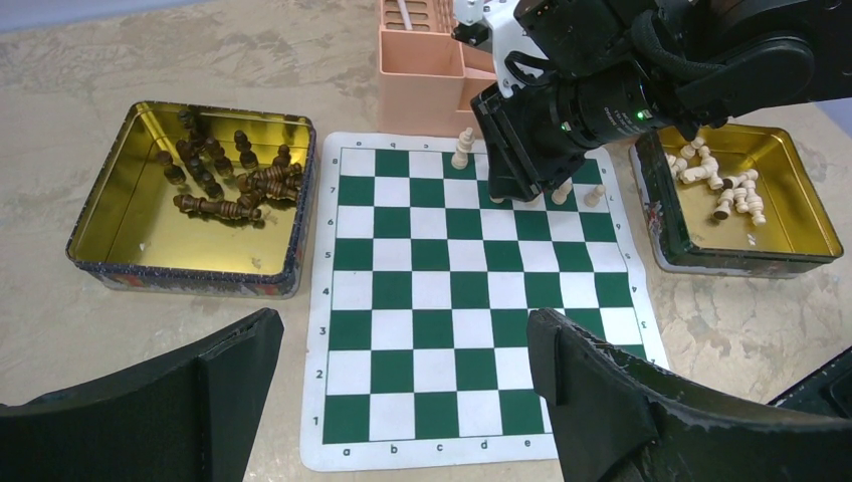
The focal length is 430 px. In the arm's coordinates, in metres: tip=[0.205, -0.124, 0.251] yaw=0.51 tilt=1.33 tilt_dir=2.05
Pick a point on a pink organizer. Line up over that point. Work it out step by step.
Pink organizer: pixel (453, 72)
Spot straight below the gripper: (390, 412)
Error right in the picture ≈ 0.050 m
Error up in the picture ≈ 0.326 m
Picture right, in the arm's axes = (cos(yaw), sin(yaw)) = (cos(0.51), sin(0.51)) = (0.873, 0.488)
Picture up, in the arm's axes = (-sin(yaw), cos(yaw)) = (-0.488, 0.873)
Move = error right · picture right + error up · picture up = 0.050 · (0.873, 0.488) + 0.326 · (-0.488, 0.873) = (-0.115, 0.309) m
Target = tip + move = (0.205, -0.124) + (-0.115, 0.309) = (0.090, 0.185) m
Distance to move = √((-0.115)² + 0.309²) = 0.330 m
Lined up already (within 0.02 m)? 0.330 ≥ 0.02, so no
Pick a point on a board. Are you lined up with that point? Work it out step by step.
Board: pixel (439, 261)
Spot straight below the gripper: (390, 412)
Error right in the picture ≈ 0.041 m
Error up in the picture ≈ 0.140 m
Picture right, in the arm's axes = (cos(yaw), sin(yaw)) = (cos(0.51), sin(0.51)) = (0.873, 0.488)
Picture up, in the arm's axes = (-sin(yaw), cos(yaw)) = (-0.488, 0.873)
Move = error right · picture right + error up · picture up = 0.041 · (0.873, 0.488) + 0.140 · (-0.488, 0.873) = (-0.033, 0.142) m
Target = tip + move = (0.205, -0.124) + (-0.033, 0.142) = (0.172, 0.018) m
Distance to move = √((-0.033)² + 0.142²) = 0.146 m
Lined up (within 0.02 m)? 0.146 ≥ 0.02, so no
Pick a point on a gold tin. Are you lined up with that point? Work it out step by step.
Gold tin: pixel (146, 246)
Spot straight below the gripper: (390, 412)
Error right in the picture ≈ -0.230 m
Error up in the picture ≈ 0.139 m
Picture right, in the arm's axes = (cos(yaw), sin(yaw)) = (cos(0.51), sin(0.51)) = (0.873, 0.488)
Picture up, in the arm's axes = (-sin(yaw), cos(yaw)) = (-0.488, 0.873)
Move = error right · picture right + error up · picture up = -0.230 · (0.873, 0.488) + 0.139 · (-0.488, 0.873) = (-0.269, 0.009) m
Target = tip + move = (0.205, -0.124) + (-0.269, 0.009) = (-0.064, -0.115) m
Distance to move = √((-0.269)² + 0.009²) = 0.269 m
Lined up (within 0.02 m)? 0.269 ≥ 0.02, so no
